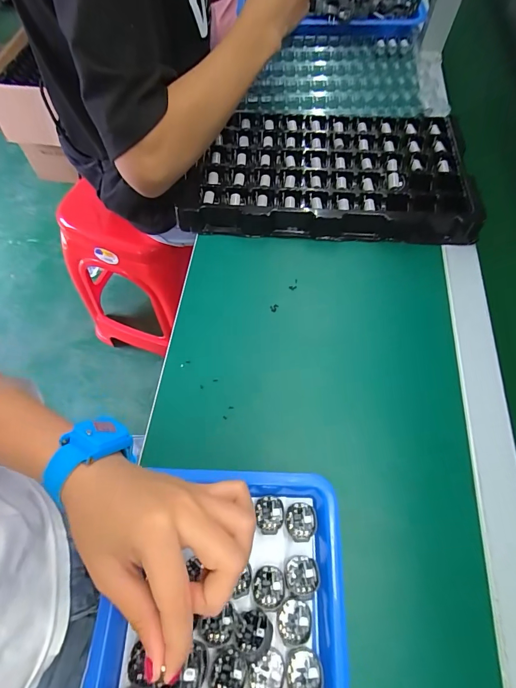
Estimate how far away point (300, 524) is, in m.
0.30
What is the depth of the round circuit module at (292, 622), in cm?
27.3
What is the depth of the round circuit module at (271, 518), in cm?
31.0
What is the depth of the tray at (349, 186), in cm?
48.9
